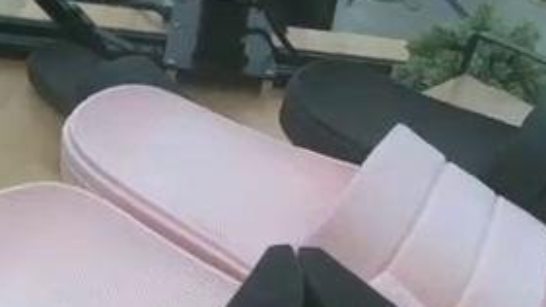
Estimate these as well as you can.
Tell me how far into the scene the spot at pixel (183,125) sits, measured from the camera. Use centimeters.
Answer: 25.8 centimeters.
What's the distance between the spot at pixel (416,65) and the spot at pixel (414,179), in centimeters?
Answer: 42.2 centimeters.
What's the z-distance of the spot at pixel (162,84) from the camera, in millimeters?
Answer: 588 millimeters.
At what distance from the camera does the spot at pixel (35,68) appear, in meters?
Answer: 0.638 meters.
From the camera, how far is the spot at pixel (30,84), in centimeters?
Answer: 64.9 centimeters.
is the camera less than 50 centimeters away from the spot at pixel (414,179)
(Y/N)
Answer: Y.
